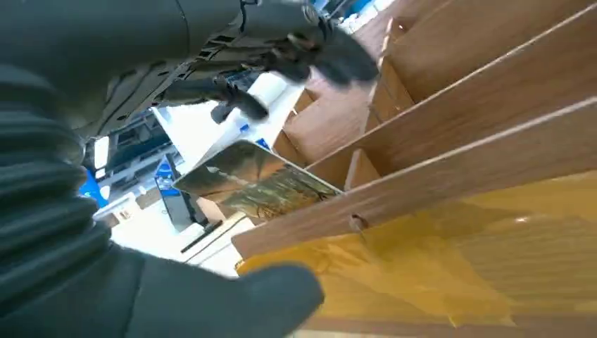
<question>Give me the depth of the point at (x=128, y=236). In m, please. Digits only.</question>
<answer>1.424</answer>
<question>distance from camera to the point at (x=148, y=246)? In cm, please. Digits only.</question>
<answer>145.8</answer>
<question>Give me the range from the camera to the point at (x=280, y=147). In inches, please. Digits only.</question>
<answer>8.9</answer>
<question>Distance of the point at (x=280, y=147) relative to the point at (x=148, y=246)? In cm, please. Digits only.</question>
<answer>148.4</answer>
